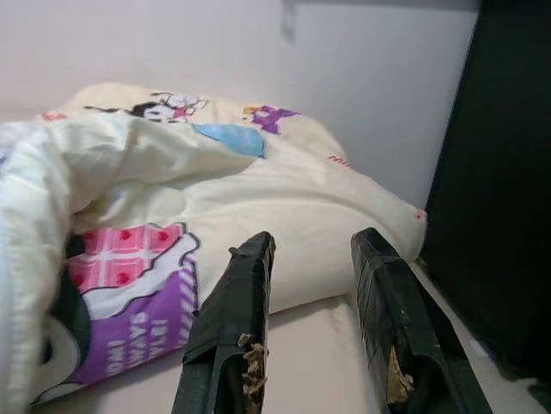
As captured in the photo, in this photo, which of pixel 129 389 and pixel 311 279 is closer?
pixel 129 389

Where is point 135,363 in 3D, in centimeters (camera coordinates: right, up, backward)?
(-10.1, -11.5, -24.8)

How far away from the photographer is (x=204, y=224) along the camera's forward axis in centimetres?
28.2

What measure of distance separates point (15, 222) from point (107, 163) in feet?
0.356

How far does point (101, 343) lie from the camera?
231 mm

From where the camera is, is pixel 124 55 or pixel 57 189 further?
pixel 124 55

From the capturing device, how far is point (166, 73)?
2.896ft

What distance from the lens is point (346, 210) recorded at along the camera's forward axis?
1.169 feet

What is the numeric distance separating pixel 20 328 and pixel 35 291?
0.069 ft

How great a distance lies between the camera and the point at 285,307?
1.018ft

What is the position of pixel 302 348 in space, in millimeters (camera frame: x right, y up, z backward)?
(22, -121, -286)

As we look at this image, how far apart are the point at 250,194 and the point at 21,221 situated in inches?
7.40

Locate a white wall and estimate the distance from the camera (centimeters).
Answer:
(259, 60), 88.0 centimeters

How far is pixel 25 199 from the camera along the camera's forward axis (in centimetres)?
23.5

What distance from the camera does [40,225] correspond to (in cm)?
23.3

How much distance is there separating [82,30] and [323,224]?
847 millimetres

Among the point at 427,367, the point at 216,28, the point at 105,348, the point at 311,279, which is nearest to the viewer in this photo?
the point at 427,367

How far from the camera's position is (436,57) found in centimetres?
88.9
